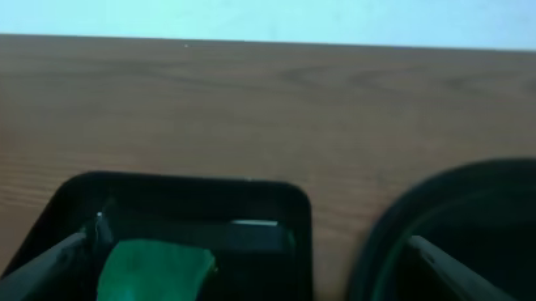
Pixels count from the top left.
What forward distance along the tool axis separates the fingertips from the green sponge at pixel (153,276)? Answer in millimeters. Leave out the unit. 118
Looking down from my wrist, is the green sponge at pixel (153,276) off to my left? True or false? true
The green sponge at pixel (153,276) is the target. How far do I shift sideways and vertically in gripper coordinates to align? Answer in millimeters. left 57, down 137
